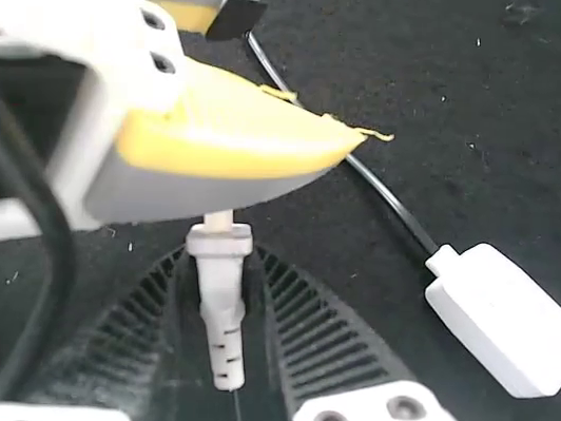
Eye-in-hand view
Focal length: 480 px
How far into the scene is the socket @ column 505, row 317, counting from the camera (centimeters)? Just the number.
16.8
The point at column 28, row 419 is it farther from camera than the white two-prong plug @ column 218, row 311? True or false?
False
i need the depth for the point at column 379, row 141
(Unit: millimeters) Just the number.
210
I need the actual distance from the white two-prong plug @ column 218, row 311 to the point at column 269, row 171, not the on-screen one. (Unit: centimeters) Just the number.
4.8
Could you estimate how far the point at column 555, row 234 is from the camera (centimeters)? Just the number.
20.5
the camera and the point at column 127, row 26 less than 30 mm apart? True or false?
False
